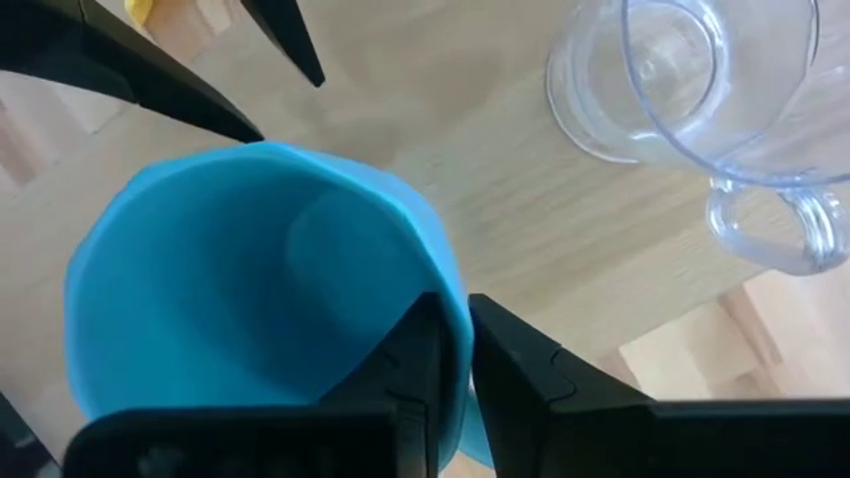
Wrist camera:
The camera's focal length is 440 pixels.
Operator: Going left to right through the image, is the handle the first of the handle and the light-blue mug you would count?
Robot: no
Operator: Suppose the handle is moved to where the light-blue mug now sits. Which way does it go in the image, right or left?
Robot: left
